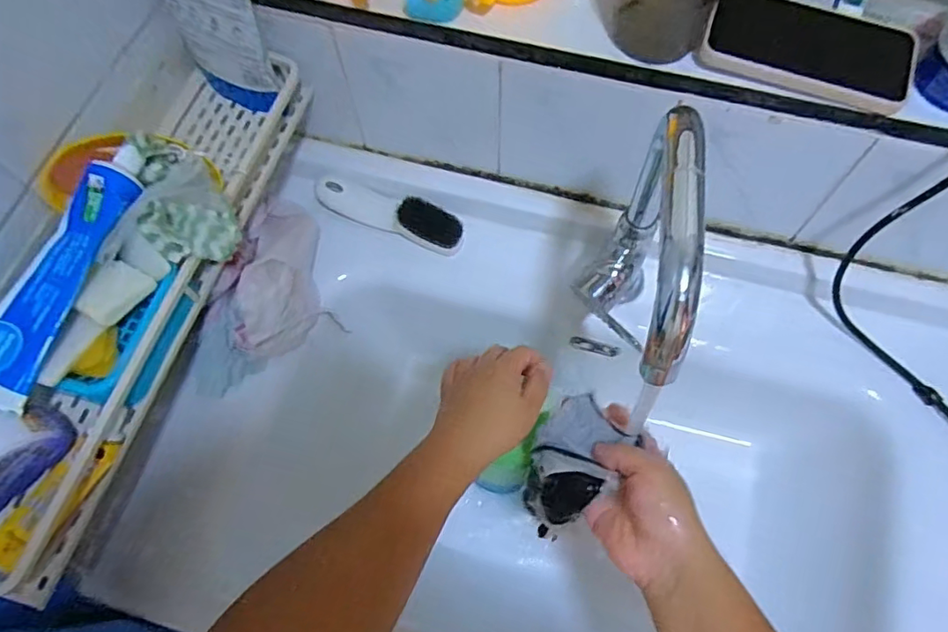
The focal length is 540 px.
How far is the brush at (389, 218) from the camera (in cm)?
57.9
